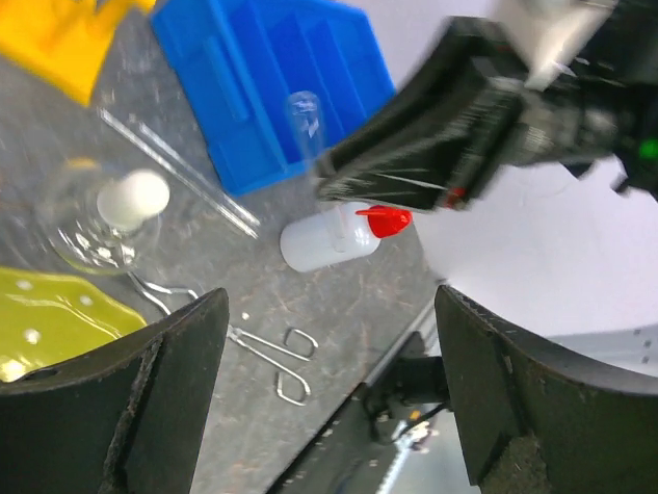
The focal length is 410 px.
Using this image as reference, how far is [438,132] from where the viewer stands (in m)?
0.219

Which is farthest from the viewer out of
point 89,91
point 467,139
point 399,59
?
point 399,59

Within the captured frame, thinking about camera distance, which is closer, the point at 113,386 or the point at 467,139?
the point at 113,386

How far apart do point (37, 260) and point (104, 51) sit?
0.584 ft

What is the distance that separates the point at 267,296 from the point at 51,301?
0.203 metres

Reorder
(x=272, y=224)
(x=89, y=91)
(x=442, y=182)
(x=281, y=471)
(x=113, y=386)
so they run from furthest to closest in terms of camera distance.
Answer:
(x=272, y=224) > (x=281, y=471) > (x=89, y=91) > (x=442, y=182) > (x=113, y=386)

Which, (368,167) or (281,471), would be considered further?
(281,471)

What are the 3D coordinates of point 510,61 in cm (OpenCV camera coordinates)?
(9.2, -9.3, 20.3)

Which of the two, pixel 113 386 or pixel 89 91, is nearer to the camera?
pixel 113 386

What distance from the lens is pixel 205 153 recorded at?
1.338 feet

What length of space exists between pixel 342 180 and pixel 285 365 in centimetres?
24.6

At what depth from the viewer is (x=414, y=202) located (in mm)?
265

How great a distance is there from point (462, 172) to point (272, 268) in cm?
25.6

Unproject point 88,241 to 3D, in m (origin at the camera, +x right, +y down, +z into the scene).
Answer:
(-0.155, -0.003, 0.263)

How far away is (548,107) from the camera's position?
0.229m

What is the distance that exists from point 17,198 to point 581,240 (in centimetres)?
76.6

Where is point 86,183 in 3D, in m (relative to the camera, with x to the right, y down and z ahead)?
(-0.159, -0.042, 0.268)

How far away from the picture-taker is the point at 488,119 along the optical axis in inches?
8.28

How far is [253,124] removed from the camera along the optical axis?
368mm

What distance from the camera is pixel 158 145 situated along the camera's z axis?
368mm

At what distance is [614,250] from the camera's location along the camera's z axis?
667 mm

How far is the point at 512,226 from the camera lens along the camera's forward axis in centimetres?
73.9

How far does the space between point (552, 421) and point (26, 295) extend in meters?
0.288
